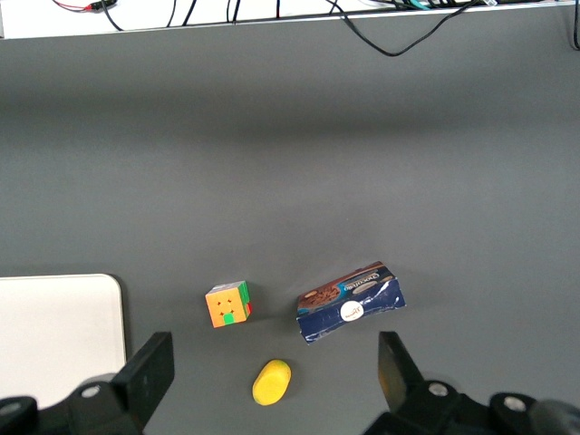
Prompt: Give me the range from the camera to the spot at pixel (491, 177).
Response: approximately 61.3 cm

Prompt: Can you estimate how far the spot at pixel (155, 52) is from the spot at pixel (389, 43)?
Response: approximately 39.5 cm

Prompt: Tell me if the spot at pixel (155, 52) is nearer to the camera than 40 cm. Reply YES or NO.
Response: NO

